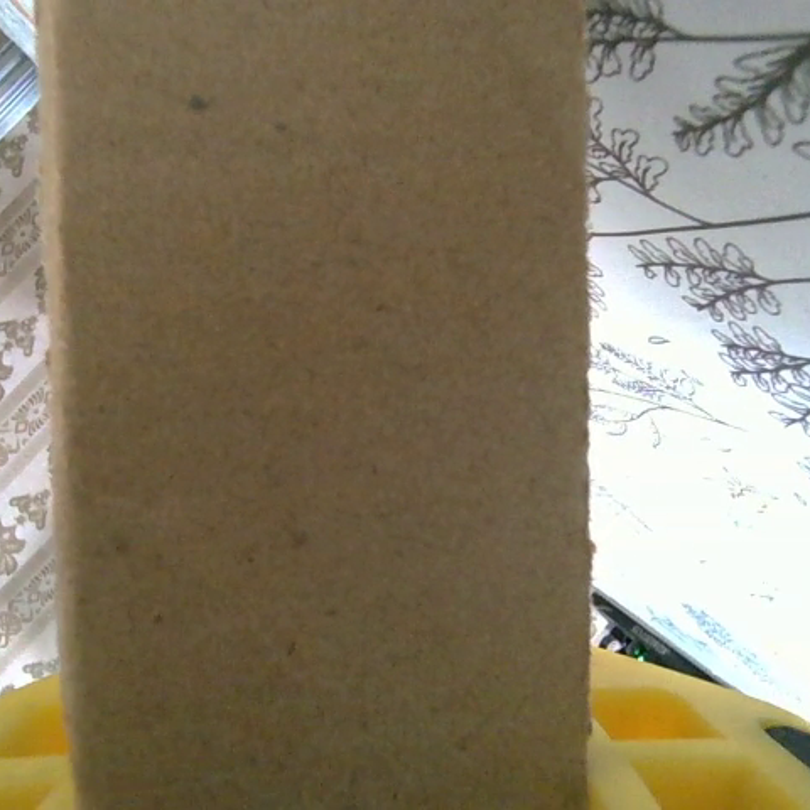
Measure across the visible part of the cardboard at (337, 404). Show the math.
Real size: about 4.1 cm
Edge pixels: (55, 406), (587, 403)
Size in the image = sqrt((587 - 55)^2 + (406 - 403)^2) = 532 px
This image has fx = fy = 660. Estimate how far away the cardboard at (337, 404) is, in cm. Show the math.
Distance from the camera = focal length * real size / size in the image = 660 * 4.1 / 532 = 5.1 cm
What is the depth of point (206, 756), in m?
0.050
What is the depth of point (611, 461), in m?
0.174
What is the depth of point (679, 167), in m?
0.064
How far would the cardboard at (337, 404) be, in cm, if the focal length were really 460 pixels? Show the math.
Distance from the camera = focal length * real size / size in the image = 460 * 4.1 / 532 = 3.5 cm
